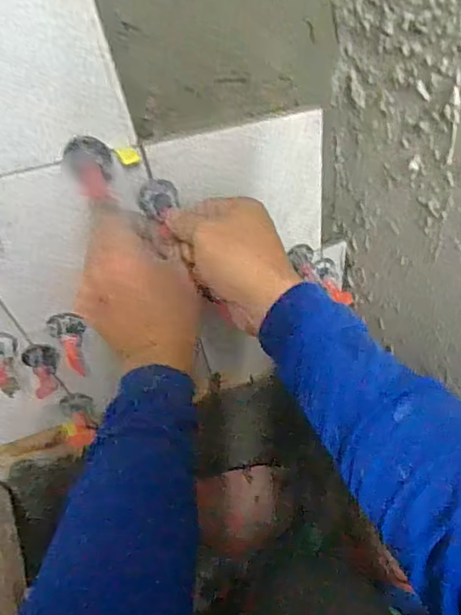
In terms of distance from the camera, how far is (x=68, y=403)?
23.55 inches

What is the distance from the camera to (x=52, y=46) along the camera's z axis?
385 millimetres

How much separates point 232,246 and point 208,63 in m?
0.150

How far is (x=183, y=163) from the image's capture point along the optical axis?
18.16 inches

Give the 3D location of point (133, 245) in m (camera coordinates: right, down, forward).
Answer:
(-0.065, -0.039, 0.422)

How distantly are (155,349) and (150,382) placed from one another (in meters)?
0.040

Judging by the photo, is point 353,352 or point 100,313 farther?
point 100,313

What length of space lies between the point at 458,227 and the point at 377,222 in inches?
5.47

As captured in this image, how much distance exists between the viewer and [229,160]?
0.473 metres

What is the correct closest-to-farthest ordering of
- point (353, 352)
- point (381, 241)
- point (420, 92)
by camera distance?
point (353, 352) → point (420, 92) → point (381, 241)

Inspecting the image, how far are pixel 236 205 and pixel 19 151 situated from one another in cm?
14.8

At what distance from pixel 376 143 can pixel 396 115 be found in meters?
0.045

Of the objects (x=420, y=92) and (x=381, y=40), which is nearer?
(x=420, y=92)

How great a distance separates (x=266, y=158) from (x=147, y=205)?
0.110 meters

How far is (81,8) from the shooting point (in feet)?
1.236

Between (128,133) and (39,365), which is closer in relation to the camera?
(128,133)

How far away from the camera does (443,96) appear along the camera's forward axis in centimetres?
33.5

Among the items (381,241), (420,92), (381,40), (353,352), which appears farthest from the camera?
(381,241)

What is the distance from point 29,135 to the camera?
1.368ft

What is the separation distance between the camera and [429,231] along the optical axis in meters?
0.389

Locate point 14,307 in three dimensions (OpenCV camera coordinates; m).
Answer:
(-0.178, 0.009, 0.506)

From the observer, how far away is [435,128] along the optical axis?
0.351 meters

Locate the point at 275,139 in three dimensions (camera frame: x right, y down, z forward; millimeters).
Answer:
(45, -135, 472)
